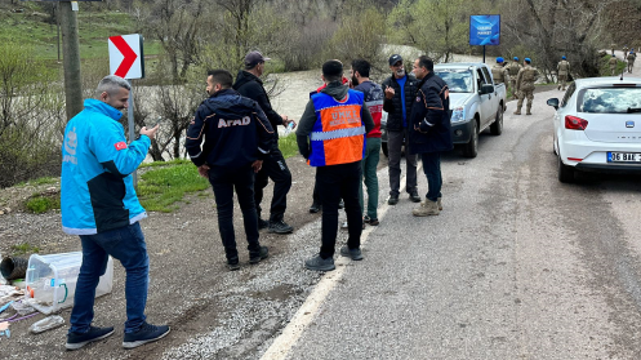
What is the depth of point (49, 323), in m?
3.859
